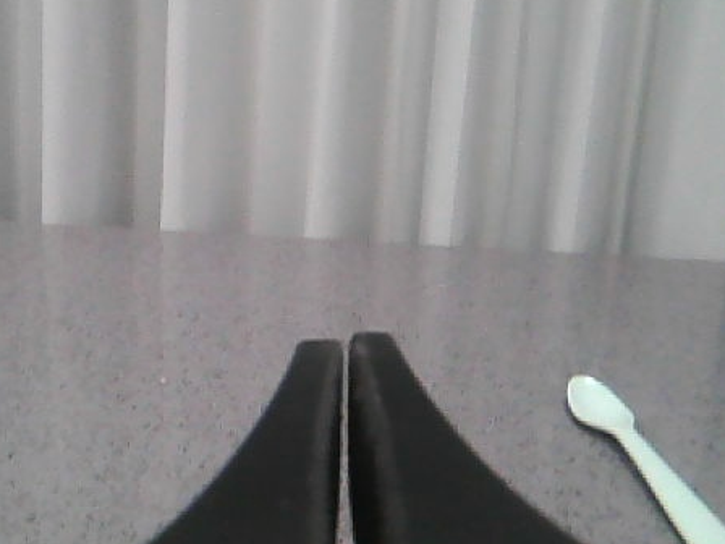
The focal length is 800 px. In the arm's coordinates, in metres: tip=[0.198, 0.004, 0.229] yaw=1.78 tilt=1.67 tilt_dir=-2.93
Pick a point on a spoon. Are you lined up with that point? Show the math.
Spoon: at (593, 400)
Where the gripper would land, going straight down: below the picture
Offset right in the picture ≈ 0.163 m
Offset up in the picture ≈ 0.304 m
Picture right, in the arm's axes = (cos(yaw), sin(yaw)) = (cos(1.78), sin(1.78)) = (-0.208, 0.978)
Picture up, in the arm's axes = (-sin(yaw), cos(yaw)) = (-0.978, -0.208)
Move = offset right * picture right + offset up * picture up = 0.163 * (-0.208, 0.978) + 0.304 * (-0.978, -0.208) = (-0.331, 0.096) m
New position = tip + move = (0.198, 0.004) + (-0.331, 0.096) = (-0.133, 0.100) m
Length of the move = sqrt((-0.331)^2 + 0.096^2) = 0.345 m
Lined up (within 0.02 m)? 0.345 >= 0.02, so no
